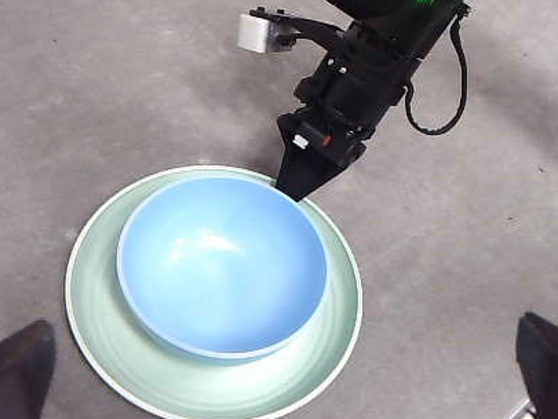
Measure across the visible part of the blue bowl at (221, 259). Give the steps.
Actual size ~ 14.1 cm
Edges: (117, 268), (327, 268)
Size in pixels = 327 - 117 = 210 px
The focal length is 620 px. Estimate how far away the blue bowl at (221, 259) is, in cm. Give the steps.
Distance from the camera = focal length * actual size / size in pixels = 620 * 14.1 / 210 = 41.6 cm
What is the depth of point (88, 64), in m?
0.577
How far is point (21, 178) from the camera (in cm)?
48.1
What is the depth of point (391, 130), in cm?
59.4
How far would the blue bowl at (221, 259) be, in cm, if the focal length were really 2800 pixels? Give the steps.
Distance from the camera = focal length * actual size / size in pixels = 2800 * 14.1 / 210 = 188.0 cm
